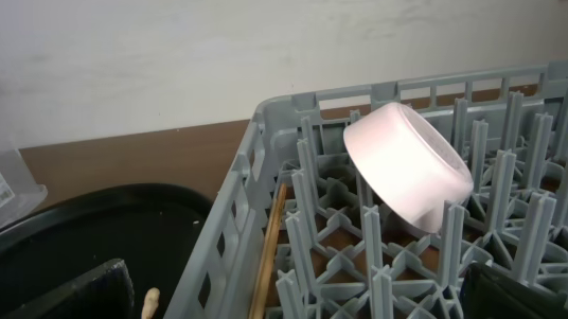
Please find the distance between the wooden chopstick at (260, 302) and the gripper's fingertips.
183 mm
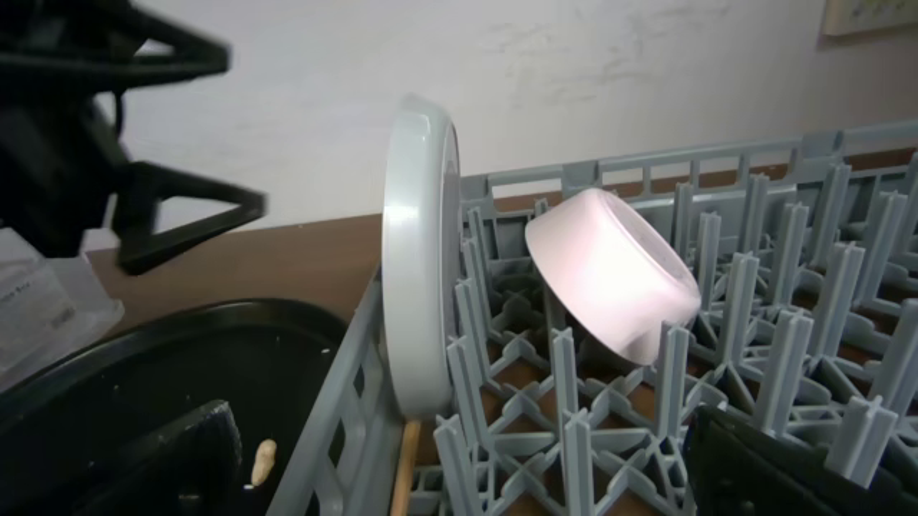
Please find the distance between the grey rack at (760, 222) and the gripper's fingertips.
381 mm
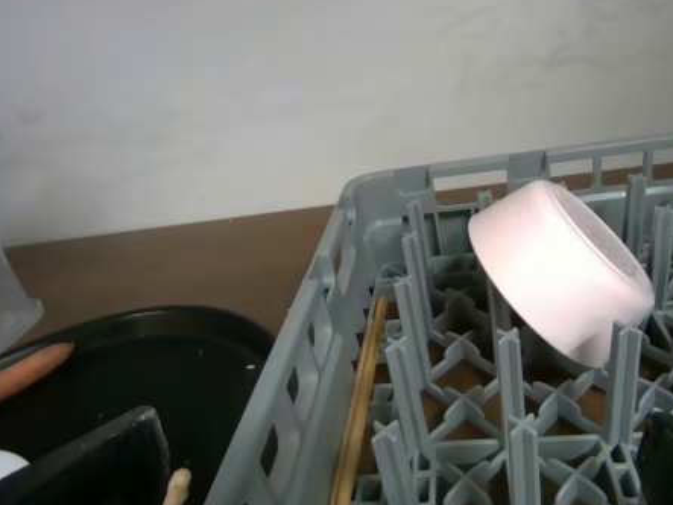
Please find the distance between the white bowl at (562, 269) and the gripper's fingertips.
184 mm
